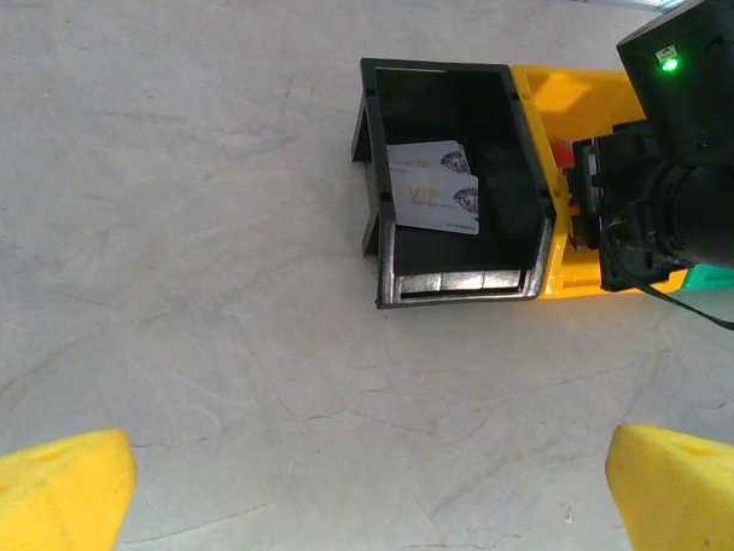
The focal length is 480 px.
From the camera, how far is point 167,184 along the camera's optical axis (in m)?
0.38

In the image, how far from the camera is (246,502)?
290mm

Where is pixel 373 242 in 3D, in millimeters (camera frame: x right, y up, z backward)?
(5, 24, -349)

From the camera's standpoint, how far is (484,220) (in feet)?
1.30

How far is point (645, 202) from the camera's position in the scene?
252mm

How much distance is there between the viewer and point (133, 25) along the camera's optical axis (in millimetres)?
440

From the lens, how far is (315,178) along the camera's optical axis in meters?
0.40

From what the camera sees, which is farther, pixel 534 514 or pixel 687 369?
pixel 687 369

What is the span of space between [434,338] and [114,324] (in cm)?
22.6

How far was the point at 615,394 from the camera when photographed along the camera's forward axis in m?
0.36

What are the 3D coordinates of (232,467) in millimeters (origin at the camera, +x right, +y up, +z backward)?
(-85, -120, -297)

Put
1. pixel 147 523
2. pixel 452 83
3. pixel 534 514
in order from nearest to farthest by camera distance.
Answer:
pixel 147 523 < pixel 534 514 < pixel 452 83

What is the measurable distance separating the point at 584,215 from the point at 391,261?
130mm

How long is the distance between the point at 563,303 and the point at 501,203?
95 millimetres

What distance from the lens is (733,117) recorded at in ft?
0.60

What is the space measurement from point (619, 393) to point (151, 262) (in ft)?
1.19

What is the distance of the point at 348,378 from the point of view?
331 mm

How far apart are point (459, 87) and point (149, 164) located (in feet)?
0.84

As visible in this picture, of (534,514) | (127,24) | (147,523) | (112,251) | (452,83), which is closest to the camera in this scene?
(147,523)

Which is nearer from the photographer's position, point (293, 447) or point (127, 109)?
point (293, 447)

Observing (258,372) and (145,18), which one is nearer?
(258,372)

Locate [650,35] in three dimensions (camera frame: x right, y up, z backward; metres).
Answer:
(0.112, 0.095, -0.186)

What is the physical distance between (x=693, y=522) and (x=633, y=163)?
0.26 meters
